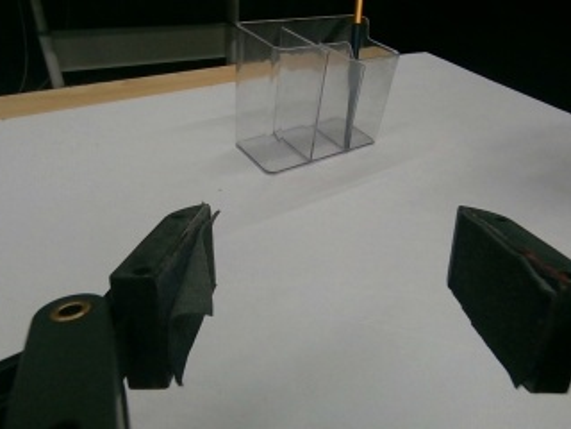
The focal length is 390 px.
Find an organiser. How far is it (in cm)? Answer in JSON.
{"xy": [311, 90], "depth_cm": 28.9}
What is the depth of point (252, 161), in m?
0.332
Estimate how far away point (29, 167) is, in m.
0.290
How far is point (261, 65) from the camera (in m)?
0.274
